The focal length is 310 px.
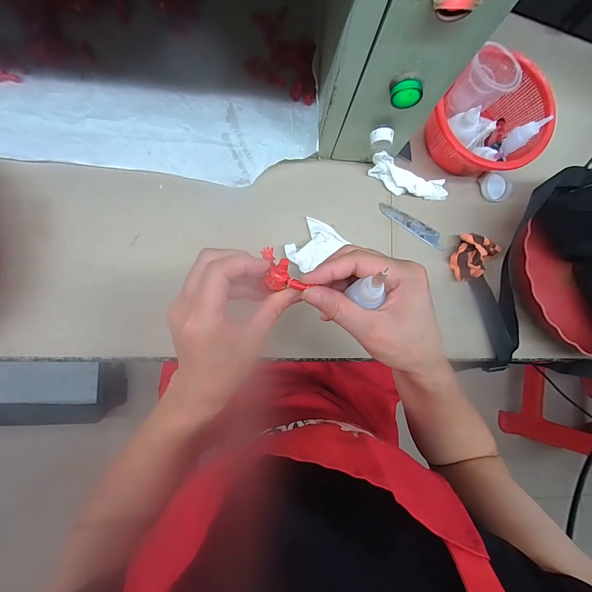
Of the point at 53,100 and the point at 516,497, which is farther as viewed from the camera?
the point at 53,100

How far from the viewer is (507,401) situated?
117.3 centimetres

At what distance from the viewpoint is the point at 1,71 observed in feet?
1.18

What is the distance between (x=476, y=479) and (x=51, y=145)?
60.0 cm

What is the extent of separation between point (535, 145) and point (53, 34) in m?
0.60

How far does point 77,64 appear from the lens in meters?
0.37

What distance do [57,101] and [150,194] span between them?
0.487 ft

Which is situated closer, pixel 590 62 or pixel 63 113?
pixel 63 113

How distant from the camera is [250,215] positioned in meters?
0.41

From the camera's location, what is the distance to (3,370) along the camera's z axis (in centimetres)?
101.8

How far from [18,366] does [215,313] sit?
1.24 meters

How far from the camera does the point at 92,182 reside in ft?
1.24

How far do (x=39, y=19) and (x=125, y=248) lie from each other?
0.28 metres

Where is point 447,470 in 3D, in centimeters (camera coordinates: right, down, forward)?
(15.3, 17.7, 30.9)

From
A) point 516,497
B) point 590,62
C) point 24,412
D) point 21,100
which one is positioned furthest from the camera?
point 24,412

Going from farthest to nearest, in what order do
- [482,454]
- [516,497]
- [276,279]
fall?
1. [482,454]
2. [516,497]
3. [276,279]

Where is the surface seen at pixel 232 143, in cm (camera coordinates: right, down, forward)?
(-8.0, -19.3, 38.7)

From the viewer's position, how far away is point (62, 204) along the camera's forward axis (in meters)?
0.37

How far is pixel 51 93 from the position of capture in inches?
14.48

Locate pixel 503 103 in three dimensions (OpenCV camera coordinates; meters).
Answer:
(0.284, -0.263, 0.419)

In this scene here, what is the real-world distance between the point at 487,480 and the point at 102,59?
634 mm

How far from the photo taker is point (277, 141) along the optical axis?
0.39 metres

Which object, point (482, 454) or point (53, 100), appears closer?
point (482, 454)
